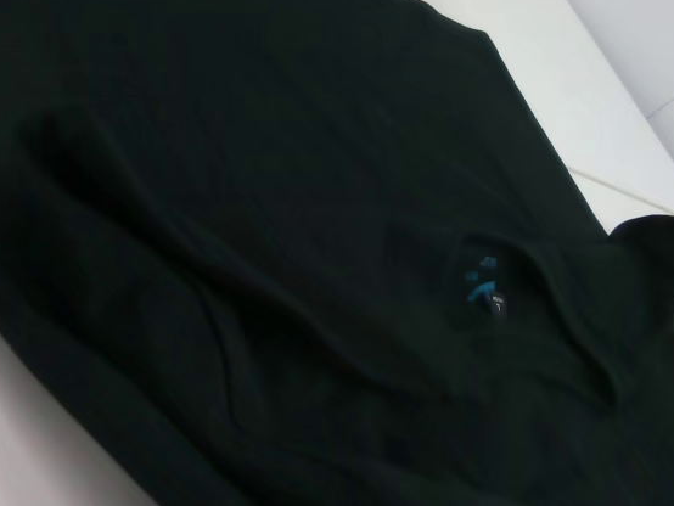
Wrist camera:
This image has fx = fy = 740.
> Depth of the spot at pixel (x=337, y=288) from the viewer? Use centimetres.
Depth: 30.1 cm.
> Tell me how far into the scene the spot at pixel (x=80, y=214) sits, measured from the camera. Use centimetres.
Close to 23.2 cm.
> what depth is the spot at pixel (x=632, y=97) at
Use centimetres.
Close to 96.9 cm.
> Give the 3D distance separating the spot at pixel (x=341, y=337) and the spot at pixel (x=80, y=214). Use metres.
I get 0.108 m.
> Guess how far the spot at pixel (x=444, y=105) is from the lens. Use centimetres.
Close to 50.9 cm.
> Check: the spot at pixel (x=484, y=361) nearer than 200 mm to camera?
nope
